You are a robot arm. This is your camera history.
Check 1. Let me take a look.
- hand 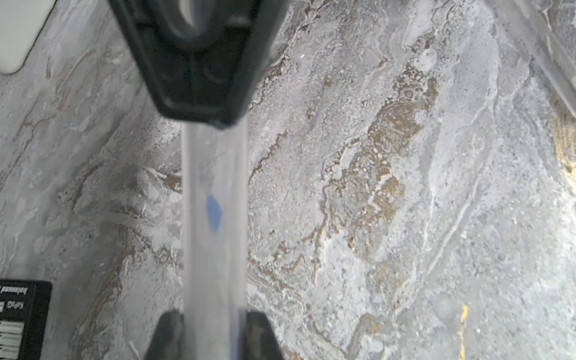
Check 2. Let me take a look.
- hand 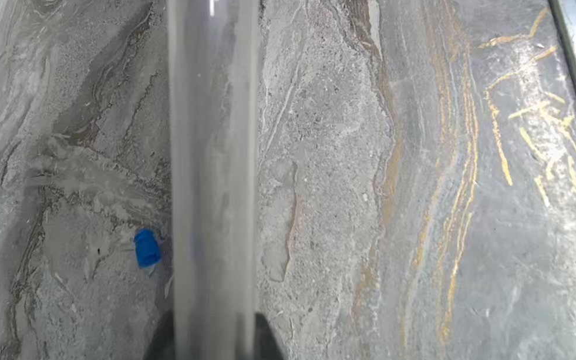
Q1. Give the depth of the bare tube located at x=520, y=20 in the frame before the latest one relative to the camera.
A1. Around 27.0 cm.

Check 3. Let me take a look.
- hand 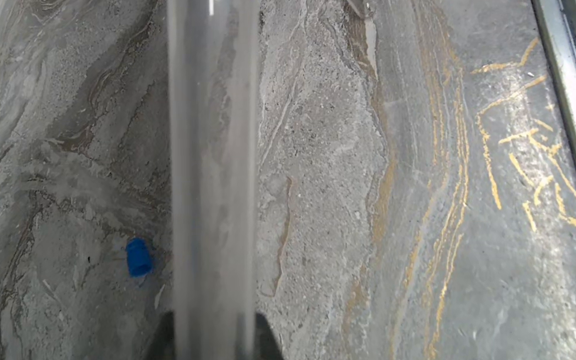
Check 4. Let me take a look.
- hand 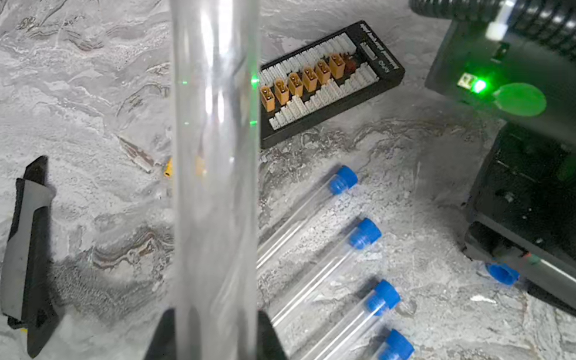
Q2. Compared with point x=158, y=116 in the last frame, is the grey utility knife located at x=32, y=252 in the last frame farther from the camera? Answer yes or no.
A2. No.

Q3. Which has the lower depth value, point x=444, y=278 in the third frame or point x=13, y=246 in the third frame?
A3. Point x=444, y=278 in the third frame.

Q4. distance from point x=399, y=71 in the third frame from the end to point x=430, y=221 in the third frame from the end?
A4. Around 8.6 cm.

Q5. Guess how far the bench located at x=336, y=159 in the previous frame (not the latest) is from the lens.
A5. Around 26.2 cm.

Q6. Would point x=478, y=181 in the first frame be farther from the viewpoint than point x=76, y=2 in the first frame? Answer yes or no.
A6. No.

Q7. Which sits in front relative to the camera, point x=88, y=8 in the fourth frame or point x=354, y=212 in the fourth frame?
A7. Point x=354, y=212 in the fourth frame.

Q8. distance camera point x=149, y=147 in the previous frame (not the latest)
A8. Around 28.7 cm.

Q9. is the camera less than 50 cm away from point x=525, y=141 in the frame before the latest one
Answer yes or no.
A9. Yes.

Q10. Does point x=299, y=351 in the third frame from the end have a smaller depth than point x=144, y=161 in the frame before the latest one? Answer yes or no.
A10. Yes.

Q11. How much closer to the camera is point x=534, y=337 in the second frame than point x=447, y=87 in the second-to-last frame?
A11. 3.5 cm.

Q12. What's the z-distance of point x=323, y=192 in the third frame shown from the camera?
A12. Around 26.0 cm.

